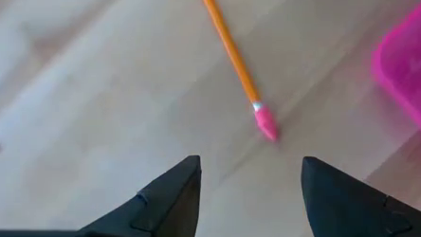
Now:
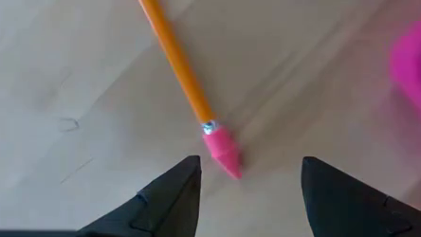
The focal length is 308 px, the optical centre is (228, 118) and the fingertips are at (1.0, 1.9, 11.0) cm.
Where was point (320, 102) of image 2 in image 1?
[329, 93]
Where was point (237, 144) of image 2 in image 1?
[275, 119]
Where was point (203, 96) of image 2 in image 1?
[254, 84]
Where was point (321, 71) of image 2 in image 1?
[329, 73]
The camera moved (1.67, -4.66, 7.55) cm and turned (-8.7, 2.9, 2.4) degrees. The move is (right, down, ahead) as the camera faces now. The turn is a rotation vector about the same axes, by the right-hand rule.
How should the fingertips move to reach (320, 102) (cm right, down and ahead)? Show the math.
Match in image 1: (329, 93)
Lens distortion: small
Without the rotation = (329, 93) rotated by (8.7, -2.9, -2.4) degrees = (312, 42)
Parallax in y = 42 - 102 = -60 px
Pixels from centre = 42 - 118 = -76 px
Depth = (focal length × move down - pixels from centre × move ahead) / parallax = (308 × (-4.66) - (-76) × 7.55) / (-60) = (-1435.28 - (-573.8)) / (-60) = -861.48 / (-60) = 14.4 cm
Right of the camera = (x - centre x) × depth / focal length = (320 - 228) × 14.4 / 308 = 4.3 cm
Down from the camera = (y - centre y) × depth / focal length = (102 - 118) × 14.4 / 308 = -0.7 cm
From the fingertips = (right, down, depth) - fingertips = (4.3, -0.7, 14.4) - (1.0, 1.9, 11.0) = (3.3, -2.6, 3.4) cm
Between the fingers? no
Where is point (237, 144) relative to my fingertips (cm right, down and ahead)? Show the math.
Match in image 1: (275, 119)
Lens distortion: small
Without the rotation = (275, 119) rotated by (8.7, -2.9, -2.4) degrees = (259, 70)
Parallax in y = 70 - 144 = -74 px
Pixels from centre = 70 - 118 = -48 px
Depth = (focal length × move down - pixels from centre × move ahead) / parallax = (308 × (-4.66) - (-48) × 7.55) / (-74) = (-1435.28 - (-362.4)) / (-74) = -1072.88 / (-74) = 14.5 cm
Right of the camera = (x - centre x) × depth / focal length = (237 - 228) × 14.5 / 308 = 0.4 cm
Down from the camera = (y - centre y) × depth / focal length = (144 - 118) × 14.5 / 308 = 1.2 cm
From the fingertips = (right, down, depth) - fingertips = (0.4, 1.2, 14.5) - (1.0, 1.9, 11.0) = (-0.6, -0.7, 3.5) cm
Between the fingers? no
